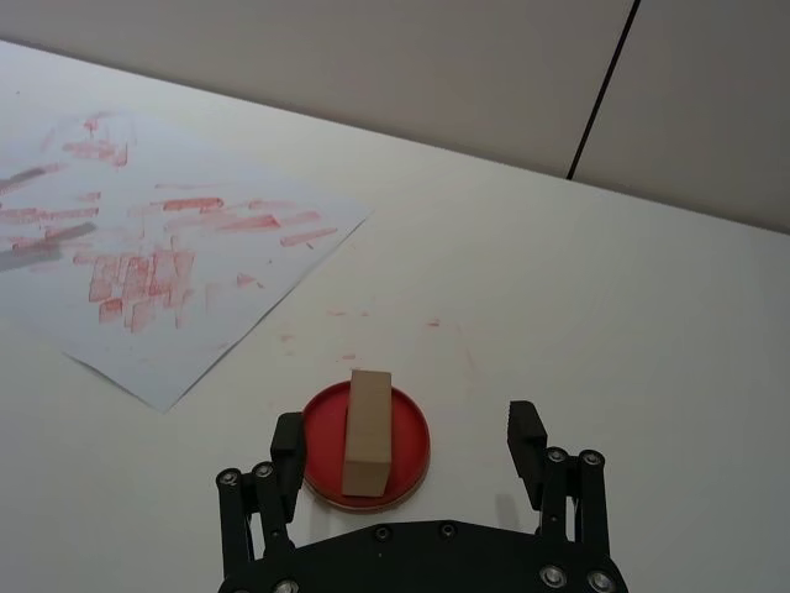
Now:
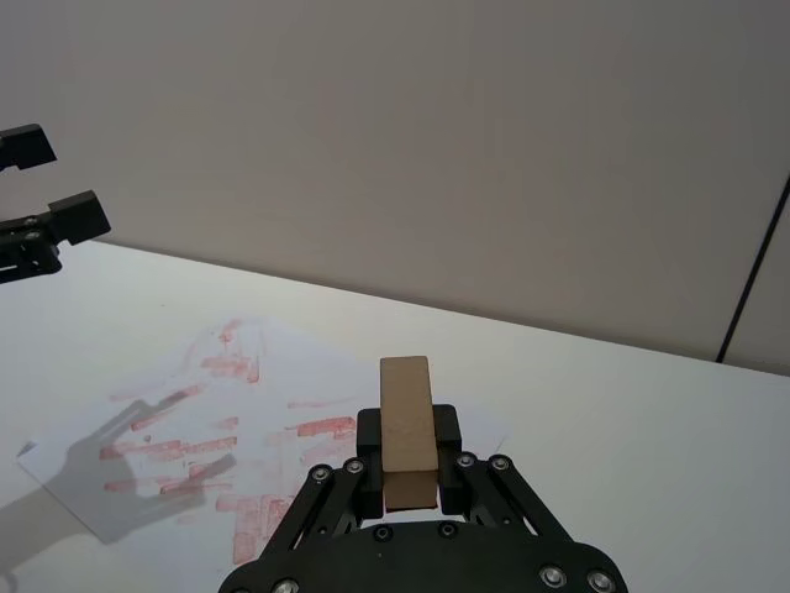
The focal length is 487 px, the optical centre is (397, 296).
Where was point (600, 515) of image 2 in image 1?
[437, 277]
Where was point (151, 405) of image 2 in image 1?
[3, 179]
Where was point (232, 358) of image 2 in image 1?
[98, 144]
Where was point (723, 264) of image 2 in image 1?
[584, 80]
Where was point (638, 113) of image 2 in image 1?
out of view
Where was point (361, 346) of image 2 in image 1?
[237, 143]
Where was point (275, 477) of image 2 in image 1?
[137, 240]
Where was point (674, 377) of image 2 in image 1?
[529, 186]
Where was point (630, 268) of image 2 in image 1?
[503, 81]
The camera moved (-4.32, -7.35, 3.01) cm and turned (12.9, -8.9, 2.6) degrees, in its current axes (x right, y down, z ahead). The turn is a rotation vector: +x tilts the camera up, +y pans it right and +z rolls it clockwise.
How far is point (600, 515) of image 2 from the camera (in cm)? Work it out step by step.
Same point in image 1: (437, 277)
Lens distortion: small
Corrected for the turn = (437, 277) rotated by (-12.9, 8.9, -2.6) degrees = (518, 385)
Disparity in y = 385 - 515 = -130 px
Pixels from centre = 385 - 296 = 89 px
Depth = (focal length * move down - pixels from centre * move ahead) / disparity = (487 * (-7.35) - 89 * 3.01) / (-130) = (-3579.45 - 267.89) / (-130) = -3847.34 / (-130) = 29.6 cm
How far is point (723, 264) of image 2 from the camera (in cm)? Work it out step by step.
Same point in image 1: (584, 80)
Lens distortion: small
Corrected for the turn = (584, 80) rotated by (-12.9, 8.9, -2.6) degrees = (651, 181)
Disparity in y = 181 - 264 = -83 px
Pixels from centre = 181 - 296 = -115 px
Depth = (focal length * move down - pixels from centre * move ahead) / disparity = (487 * (-7.35) - (-115) * 3.01) / (-83) = (-3579.45 - (-346.15)) / (-83) = -3233.3 / (-83) = 39.0 cm
